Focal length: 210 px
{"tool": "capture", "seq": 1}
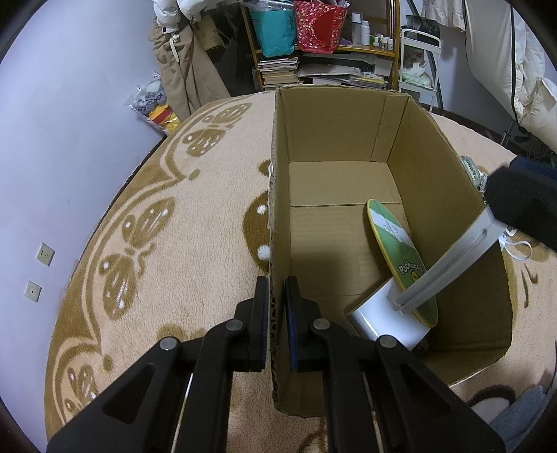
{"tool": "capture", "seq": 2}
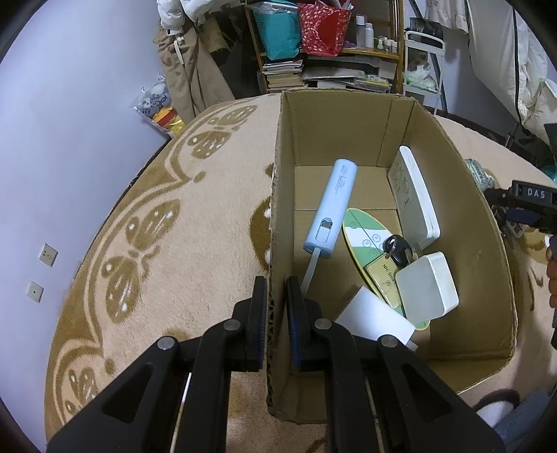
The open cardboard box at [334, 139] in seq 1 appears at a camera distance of 23 centimeters.
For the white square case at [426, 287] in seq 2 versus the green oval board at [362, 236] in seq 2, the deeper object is the green oval board.
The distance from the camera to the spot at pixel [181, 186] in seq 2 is 31 centimeters.
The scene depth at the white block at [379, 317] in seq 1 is 14 centimeters.
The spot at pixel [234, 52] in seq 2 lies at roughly 83 centimeters from the camera.
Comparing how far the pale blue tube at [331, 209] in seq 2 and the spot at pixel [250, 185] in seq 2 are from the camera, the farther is the spot at pixel [250, 185] in seq 2.
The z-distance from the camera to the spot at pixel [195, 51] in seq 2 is 68 centimeters.
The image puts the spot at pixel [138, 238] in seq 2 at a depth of 27 centimeters.
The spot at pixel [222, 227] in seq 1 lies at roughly 25 centimeters from the camera.
